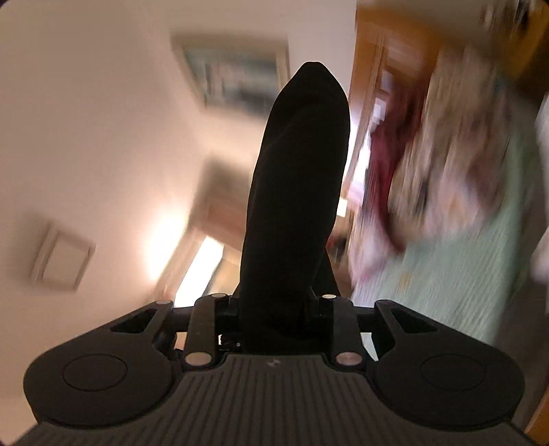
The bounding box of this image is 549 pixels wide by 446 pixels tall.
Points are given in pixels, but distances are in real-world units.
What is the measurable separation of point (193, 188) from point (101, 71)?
1.92 meters

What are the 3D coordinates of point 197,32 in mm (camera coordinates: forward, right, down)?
(1217, -475, -1177)

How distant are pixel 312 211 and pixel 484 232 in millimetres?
616

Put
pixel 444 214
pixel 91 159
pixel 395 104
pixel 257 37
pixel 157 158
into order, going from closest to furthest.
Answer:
pixel 444 214
pixel 395 104
pixel 257 37
pixel 91 159
pixel 157 158

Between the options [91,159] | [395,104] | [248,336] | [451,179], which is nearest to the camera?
[248,336]

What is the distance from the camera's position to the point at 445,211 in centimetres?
60.7

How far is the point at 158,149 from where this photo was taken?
213.9 cm

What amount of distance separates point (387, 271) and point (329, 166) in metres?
1.44

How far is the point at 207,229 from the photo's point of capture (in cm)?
337.9

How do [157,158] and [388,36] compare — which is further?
[157,158]

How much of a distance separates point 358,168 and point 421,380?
181.4cm

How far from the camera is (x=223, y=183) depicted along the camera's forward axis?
357.4cm

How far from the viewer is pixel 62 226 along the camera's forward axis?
1.43 meters

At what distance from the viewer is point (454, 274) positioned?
573 millimetres

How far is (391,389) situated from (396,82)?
1.12 m

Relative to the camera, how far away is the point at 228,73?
153.3 cm

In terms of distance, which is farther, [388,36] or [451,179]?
[388,36]

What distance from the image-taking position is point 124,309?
99.65 inches

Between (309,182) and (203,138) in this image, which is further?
(203,138)

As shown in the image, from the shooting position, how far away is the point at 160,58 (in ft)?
5.08

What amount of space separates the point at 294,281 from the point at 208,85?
2021 mm

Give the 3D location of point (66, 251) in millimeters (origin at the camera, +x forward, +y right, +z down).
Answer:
(1529, -1639, 226)

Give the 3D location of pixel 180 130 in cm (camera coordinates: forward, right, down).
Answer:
(229.9, -92.1, -90.2)
